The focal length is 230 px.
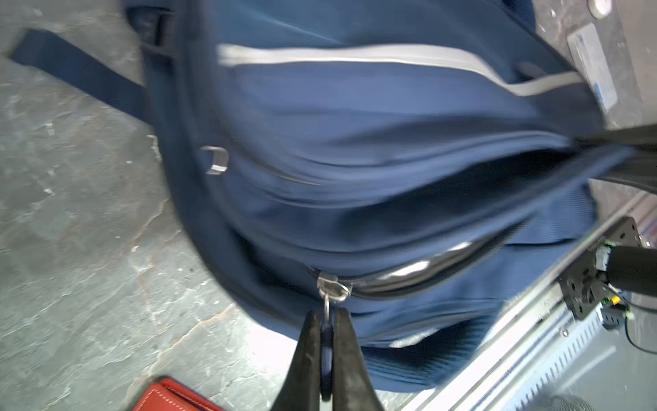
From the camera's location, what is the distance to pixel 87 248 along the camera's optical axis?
17.6 cm

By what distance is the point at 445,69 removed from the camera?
118mm

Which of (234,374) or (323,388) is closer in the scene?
(323,388)

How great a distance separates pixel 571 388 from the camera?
333 millimetres

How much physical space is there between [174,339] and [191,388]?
1.62 inches

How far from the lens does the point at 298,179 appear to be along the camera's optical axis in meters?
0.09

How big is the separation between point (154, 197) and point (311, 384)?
0.19 metres

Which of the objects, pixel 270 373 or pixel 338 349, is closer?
pixel 338 349

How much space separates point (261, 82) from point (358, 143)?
0.05m

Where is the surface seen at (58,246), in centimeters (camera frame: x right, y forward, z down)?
(-20.0, 17.1, 3.5)

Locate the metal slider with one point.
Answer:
(333, 286)

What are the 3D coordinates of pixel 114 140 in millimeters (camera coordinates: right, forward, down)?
(-170, 183, -41)

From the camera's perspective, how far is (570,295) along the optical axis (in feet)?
1.09

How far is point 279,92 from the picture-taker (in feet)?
0.33

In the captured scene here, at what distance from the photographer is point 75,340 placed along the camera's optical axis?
172mm

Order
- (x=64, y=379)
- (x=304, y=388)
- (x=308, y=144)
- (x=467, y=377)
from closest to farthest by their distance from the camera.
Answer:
(x=304, y=388) → (x=308, y=144) → (x=64, y=379) → (x=467, y=377)

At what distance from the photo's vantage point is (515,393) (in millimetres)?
301

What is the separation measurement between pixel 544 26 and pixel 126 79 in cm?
54.1
